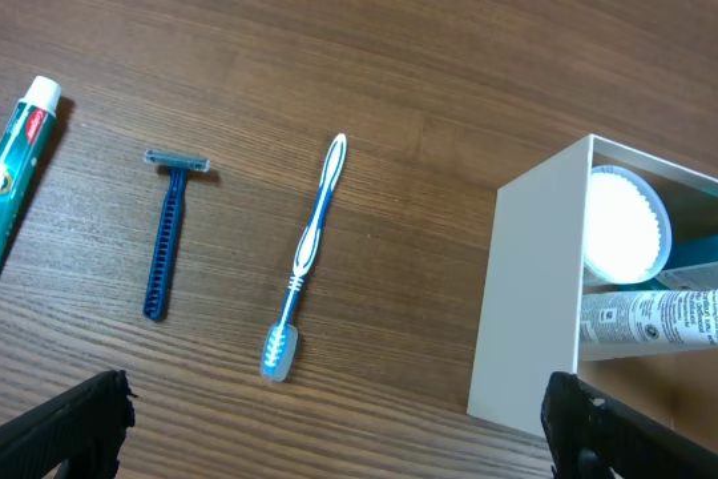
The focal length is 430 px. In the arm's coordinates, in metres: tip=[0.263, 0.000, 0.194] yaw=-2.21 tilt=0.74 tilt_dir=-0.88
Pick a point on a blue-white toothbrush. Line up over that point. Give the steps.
Blue-white toothbrush: at (279, 346)
Going straight down, the gripper lands at: (274, 367)
Offset right in the image ≈ 0.003 m
Offset up in the image ≈ 0.012 m
Image right, in the arm's axes = (cos(yaw), sin(yaw)) = (cos(-2.21), sin(-2.21)) = (-0.597, -0.803)
Image up, in the arm's axes = (-sin(yaw), cos(yaw)) = (0.803, -0.597)
Move = offset right × image right + offset up × image up = 0.003 × (-0.597, -0.803) + 0.012 × (0.803, -0.597) = (0.008, -0.010) m
New position = tip + move = (0.263, 0.000) + (0.008, -0.010) = (0.271, -0.010) m
Distance to move = √(0.008² + (-0.010)²) = 0.013 m
Lined up before moving (within 0.02 m)? 0.013 < 0.02, so yes
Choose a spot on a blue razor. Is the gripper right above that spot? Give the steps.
Blue razor: at (182, 164)
Going straight down, the gripper lands at: (274, 367)
Offset right in the image ≈ -0.068 m
Offset up in the image ≈ 0.133 m
Image right, in the arm's axes = (cos(yaw), sin(yaw)) = (cos(-2.21), sin(-2.21)) = (-0.597, -0.803)
Image up, in the arm's axes = (-sin(yaw), cos(yaw)) = (0.803, -0.597)
Move = offset right × image right + offset up × image up = -0.068 × (-0.597, -0.803) + 0.133 × (0.803, -0.597) = (0.147, -0.025) m
New position = tip + move = (0.263, 0.000) + (0.147, -0.025) = (0.410, -0.025) m
Distance to move = √(0.147² + (-0.025)²) = 0.149 m
Lined up (within 0.02 m)? 0.149 ≥ 0.02, so no
